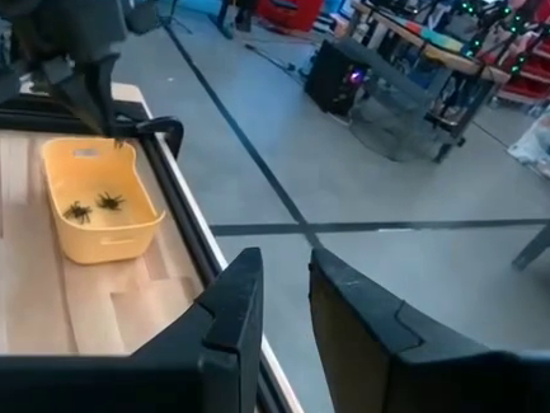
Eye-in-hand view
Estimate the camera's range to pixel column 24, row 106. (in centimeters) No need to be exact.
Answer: It's about 56 cm away.
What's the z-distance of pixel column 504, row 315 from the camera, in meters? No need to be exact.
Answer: Around 2.15 m.
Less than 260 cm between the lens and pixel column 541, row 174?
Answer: No
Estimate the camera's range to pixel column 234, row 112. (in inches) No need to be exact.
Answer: It's roughly 115 in from the lens.
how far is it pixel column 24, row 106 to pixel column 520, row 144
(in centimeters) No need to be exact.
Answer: I get 480 cm.
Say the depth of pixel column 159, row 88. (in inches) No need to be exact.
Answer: I'd say 110 in.
